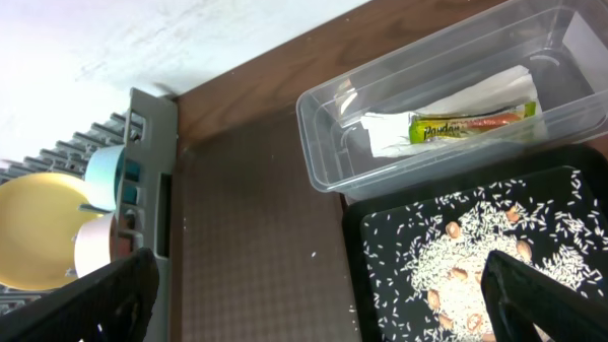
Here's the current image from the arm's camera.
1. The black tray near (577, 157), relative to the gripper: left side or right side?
Right
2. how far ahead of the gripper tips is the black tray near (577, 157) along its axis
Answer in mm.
237 millimeters
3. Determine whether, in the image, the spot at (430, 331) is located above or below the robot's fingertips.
Below
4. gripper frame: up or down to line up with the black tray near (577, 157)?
Down
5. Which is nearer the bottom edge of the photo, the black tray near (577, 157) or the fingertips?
The fingertips
